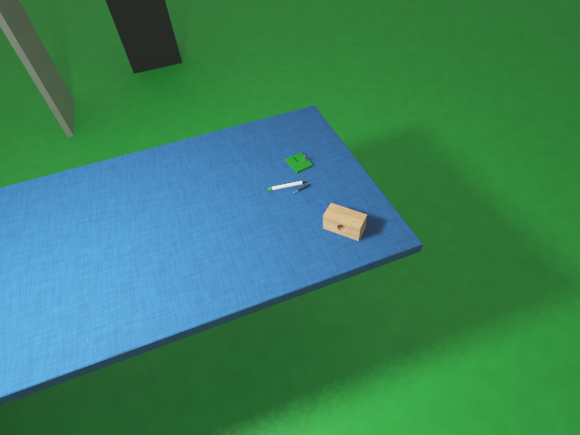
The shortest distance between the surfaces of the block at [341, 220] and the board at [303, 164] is 6.6 inches.
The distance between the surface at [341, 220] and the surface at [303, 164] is 9.7 inches.
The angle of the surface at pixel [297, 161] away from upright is 89 deg.
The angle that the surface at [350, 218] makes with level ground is 1 deg.
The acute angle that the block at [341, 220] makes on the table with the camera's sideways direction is 28 deg.
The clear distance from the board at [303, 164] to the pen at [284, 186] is 1.4 inches.
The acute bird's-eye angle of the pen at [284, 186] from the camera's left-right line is 13 deg.
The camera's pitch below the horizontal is 49 deg.
